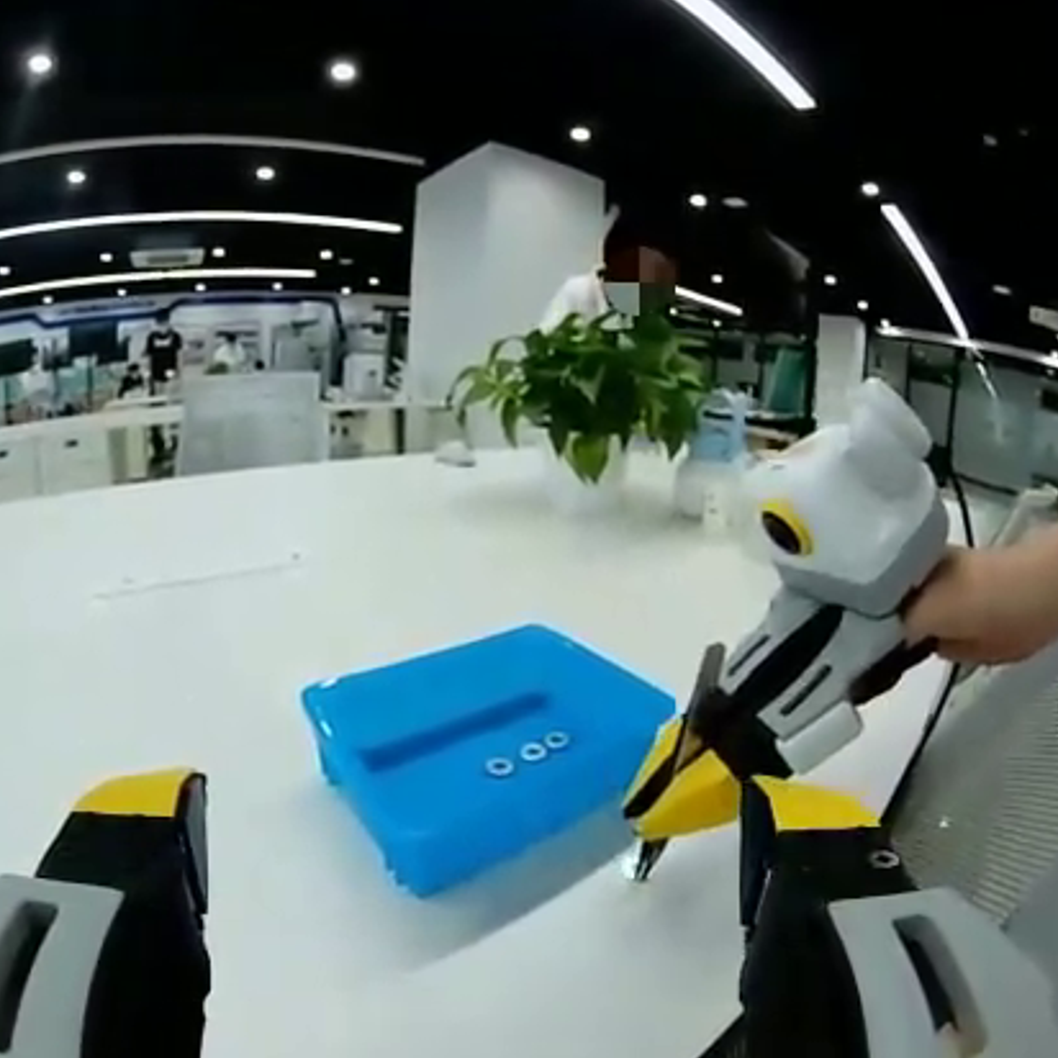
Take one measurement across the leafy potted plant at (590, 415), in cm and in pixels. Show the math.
Real span: about 24.8 cm
Endpoints: (550, 331), (620, 477)
Span in the image = sqrt((620 - 550)^2 + (477 - 331)^2) = 162 px
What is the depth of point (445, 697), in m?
0.315
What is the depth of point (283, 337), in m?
4.516
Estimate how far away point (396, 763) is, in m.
0.285
